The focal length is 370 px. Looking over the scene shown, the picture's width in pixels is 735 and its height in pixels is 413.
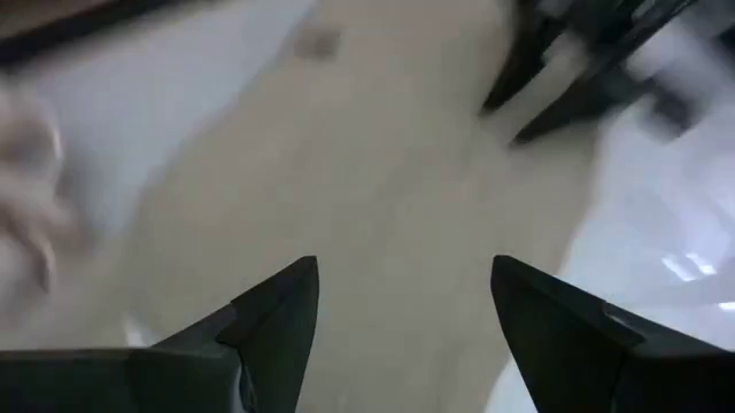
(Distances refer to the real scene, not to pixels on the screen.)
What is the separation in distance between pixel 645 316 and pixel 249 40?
428 millimetres

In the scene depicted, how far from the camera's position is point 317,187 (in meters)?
0.289

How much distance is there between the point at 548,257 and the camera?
1.065 ft

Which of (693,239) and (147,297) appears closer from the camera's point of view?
(147,297)

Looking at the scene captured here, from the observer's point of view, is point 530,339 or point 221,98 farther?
point 221,98

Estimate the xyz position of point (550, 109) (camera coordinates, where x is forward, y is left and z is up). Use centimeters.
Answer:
(28.5, -13.9, 7.8)

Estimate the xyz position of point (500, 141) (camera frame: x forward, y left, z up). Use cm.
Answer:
(35.6, -12.4, 6.6)

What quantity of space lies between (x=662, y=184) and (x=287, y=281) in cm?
45.7

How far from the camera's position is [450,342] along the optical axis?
0.902 ft

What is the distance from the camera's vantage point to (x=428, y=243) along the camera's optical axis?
29.8 cm

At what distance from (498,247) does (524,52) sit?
161mm

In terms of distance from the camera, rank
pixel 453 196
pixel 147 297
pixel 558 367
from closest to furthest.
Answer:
pixel 558 367 → pixel 147 297 → pixel 453 196

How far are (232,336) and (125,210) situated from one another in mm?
231

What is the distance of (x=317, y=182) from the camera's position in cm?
29.0

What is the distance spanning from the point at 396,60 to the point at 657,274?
324 millimetres

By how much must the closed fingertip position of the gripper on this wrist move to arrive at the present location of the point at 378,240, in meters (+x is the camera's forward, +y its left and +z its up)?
(0.178, 0.004, -0.004)

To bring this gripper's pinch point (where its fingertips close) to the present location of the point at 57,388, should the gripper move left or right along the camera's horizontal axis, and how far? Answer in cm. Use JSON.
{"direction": "left", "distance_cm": 4.1}

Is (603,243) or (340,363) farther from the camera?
(603,243)

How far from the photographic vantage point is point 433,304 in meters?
0.282

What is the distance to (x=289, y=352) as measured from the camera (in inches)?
3.17

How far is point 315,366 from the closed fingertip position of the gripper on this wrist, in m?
0.166

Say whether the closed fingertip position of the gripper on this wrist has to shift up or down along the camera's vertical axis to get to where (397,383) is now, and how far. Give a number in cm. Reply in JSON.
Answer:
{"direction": "down", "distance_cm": 10.1}

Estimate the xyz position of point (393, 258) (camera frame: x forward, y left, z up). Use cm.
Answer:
(28.6, -1.7, -3.7)

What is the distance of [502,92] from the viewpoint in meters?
0.322

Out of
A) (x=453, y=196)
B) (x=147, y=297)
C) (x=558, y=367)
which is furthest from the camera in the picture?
(x=453, y=196)

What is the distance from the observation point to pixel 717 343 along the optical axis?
343mm

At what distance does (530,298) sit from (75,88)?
323 millimetres
